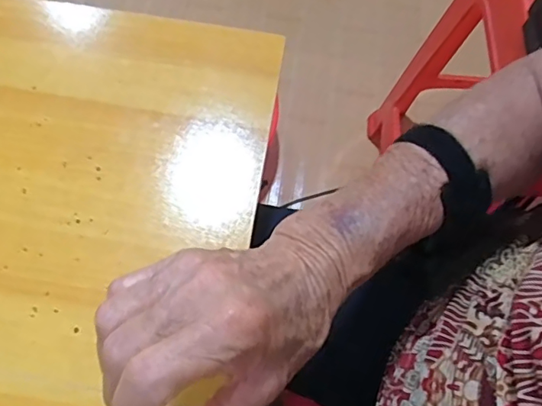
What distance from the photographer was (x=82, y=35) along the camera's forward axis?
1.382 ft

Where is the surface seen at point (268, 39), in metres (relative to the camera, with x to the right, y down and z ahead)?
(-0.002, -0.140, 0.434)

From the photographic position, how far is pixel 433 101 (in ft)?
3.461

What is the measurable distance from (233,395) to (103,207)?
0.597ft

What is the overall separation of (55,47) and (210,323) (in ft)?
1.005

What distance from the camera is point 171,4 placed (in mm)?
1081

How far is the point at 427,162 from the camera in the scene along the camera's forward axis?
316 mm

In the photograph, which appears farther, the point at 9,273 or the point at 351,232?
the point at 9,273

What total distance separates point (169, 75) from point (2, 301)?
20.6 centimetres

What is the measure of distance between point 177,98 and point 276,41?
99 millimetres

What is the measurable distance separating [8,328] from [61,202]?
90mm

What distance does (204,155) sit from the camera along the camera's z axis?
394 millimetres

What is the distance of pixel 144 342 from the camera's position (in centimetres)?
22.5

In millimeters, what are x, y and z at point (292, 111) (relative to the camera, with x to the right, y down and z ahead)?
(41, -176, 993)

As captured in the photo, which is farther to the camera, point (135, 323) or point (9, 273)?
point (9, 273)

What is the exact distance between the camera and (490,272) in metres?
0.378

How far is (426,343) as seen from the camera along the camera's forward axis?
1.210 ft

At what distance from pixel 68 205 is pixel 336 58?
0.801 meters

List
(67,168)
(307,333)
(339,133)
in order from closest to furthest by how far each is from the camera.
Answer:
(307,333), (67,168), (339,133)

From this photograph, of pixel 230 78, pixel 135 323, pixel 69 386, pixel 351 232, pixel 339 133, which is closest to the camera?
pixel 135 323

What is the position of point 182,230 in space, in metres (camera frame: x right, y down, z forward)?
(-0.064, 0.019, 0.373)

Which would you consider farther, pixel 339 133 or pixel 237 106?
pixel 339 133

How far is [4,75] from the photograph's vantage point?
407 mm
